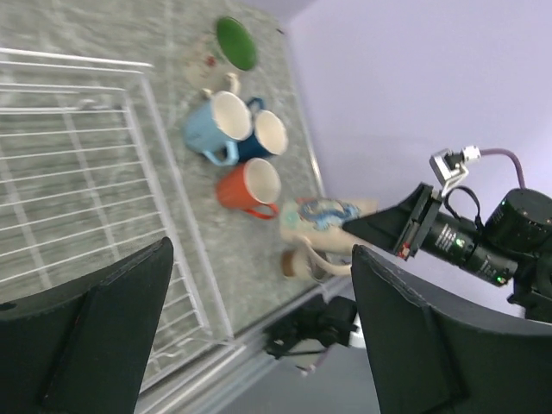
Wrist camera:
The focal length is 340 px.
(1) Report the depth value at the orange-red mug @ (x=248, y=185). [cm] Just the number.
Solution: 62.1
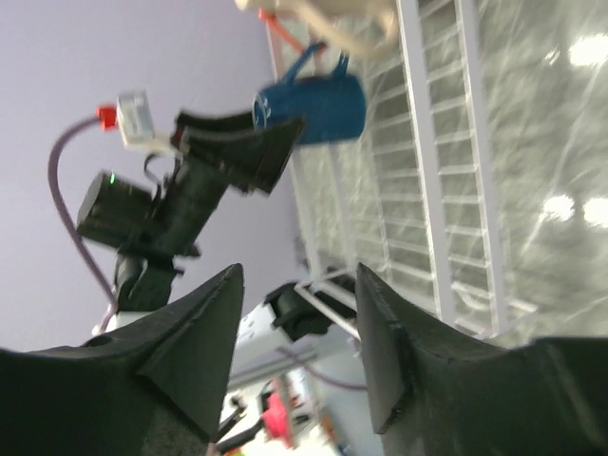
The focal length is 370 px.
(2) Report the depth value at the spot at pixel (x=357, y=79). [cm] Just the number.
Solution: 41.3
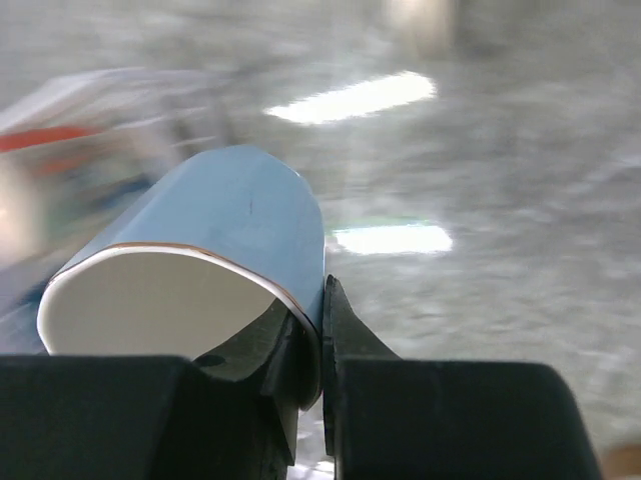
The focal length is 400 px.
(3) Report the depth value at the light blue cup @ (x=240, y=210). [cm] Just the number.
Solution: 12.1
